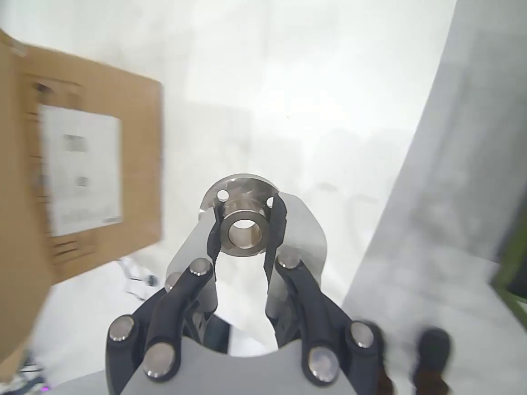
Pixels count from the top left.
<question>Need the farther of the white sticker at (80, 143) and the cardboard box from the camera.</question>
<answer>the white sticker</answer>
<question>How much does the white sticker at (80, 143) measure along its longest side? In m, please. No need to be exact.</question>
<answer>0.13 m</answer>
